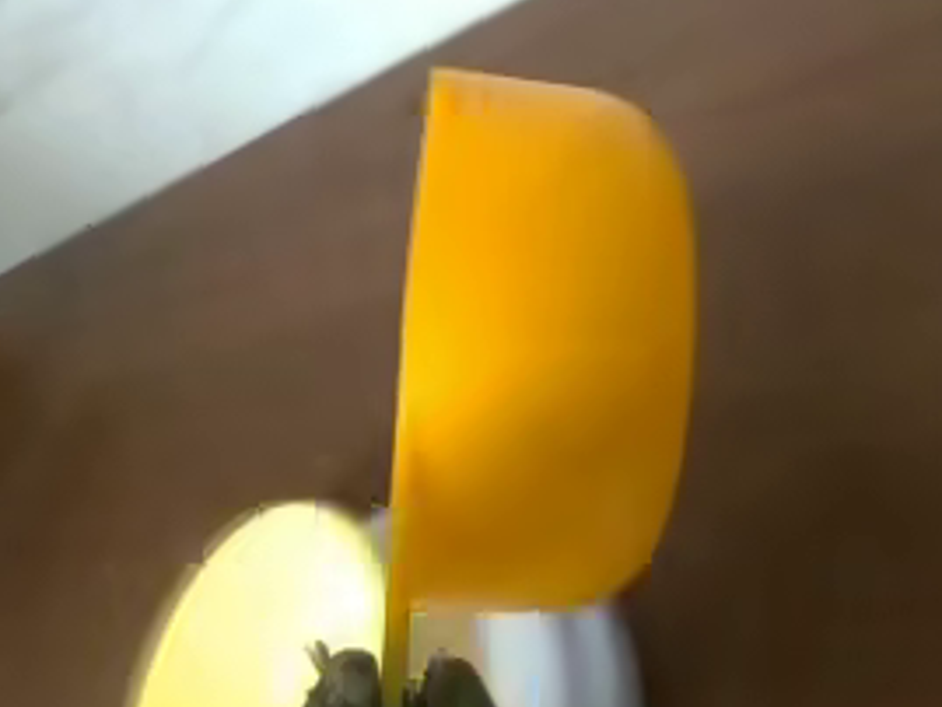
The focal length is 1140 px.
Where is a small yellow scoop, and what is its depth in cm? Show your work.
Position in the image: (548, 281)
Edges: (530, 606), (564, 89)
Apparent size = √((564 − 530)² + (606 − 89)²) = 518 px
Physical size ≈ 4.9 cm
Depth = focal length × physical size / apparent size = 1140 × 4.9 / 518 = 10.8 cm
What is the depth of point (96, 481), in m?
0.654
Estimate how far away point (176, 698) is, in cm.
35.6
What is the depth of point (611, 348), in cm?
10.0
